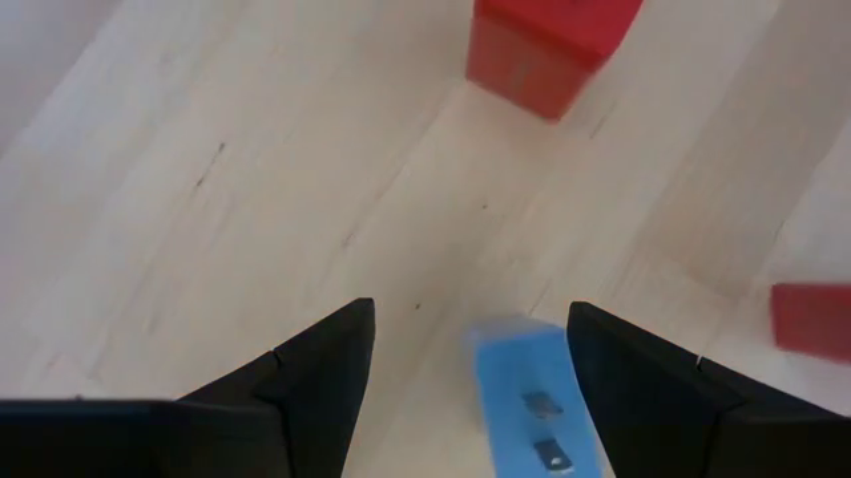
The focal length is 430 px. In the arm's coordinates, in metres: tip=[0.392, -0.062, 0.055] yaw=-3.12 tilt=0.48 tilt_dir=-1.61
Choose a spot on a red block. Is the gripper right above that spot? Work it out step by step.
Red block: at (811, 306)
Spot straight below the gripper: (451, 312)
Error right in the picture: about 0.127 m
Error up in the picture: about 0.002 m
Picture right, in the arm's axes = (cos(yaw), sin(yaw)) = (cos(-3.12), sin(-3.12)) = (-1.000, -0.022)
Picture up, in the arm's axes = (-sin(yaw), cos(yaw)) = (0.022, -1.000)
Move = error right * picture right + error up * picture up = 0.127 * (-1.000, -0.022) + 0.002 * (0.022, -1.000) = (-0.127, -0.005) m
New position = tip + move = (0.392, -0.062) + (-0.127, -0.005) = (0.265, -0.067) m
Length of the move = sqrt((-0.127)^2 + (-0.005)^2) = 0.127 m
Lined up (within 0.02 m)? 0.127 >= 0.02, so no
